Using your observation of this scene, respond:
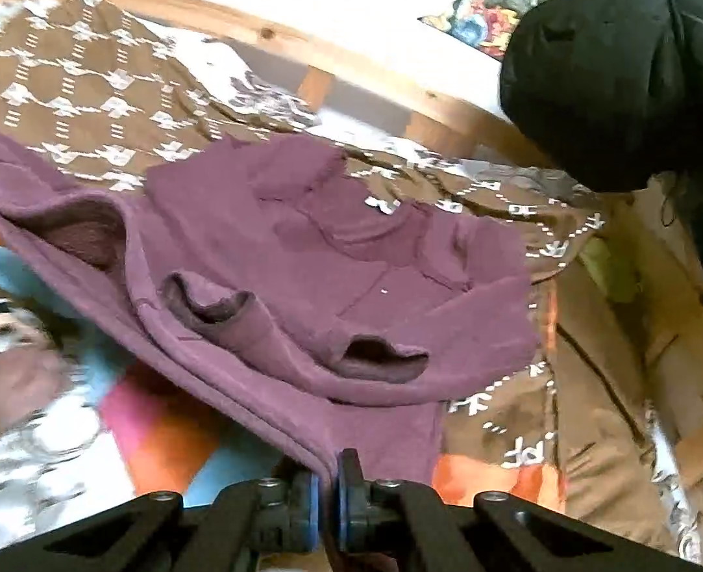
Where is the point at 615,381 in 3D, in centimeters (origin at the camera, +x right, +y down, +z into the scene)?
(28.5, 9.4, 46.1)

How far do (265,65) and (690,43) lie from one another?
63.8 cm

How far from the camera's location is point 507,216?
58.5cm

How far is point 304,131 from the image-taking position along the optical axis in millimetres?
669

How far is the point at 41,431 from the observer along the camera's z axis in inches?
9.81

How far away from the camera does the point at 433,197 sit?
625 millimetres

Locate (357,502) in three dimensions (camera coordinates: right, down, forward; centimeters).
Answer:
(0.2, 4.6, 9.7)

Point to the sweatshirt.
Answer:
[324, 261]

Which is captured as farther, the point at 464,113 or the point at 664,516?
the point at 464,113

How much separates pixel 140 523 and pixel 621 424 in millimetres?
476

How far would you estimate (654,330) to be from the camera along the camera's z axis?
1.771 feet

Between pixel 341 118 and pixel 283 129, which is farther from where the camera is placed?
pixel 341 118

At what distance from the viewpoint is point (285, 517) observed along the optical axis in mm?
92

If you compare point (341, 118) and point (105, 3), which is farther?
point (341, 118)

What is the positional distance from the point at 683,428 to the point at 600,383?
0.126m

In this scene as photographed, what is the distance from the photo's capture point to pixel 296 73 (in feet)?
2.490

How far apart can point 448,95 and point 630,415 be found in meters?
0.551

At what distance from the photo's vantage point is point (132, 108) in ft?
1.851
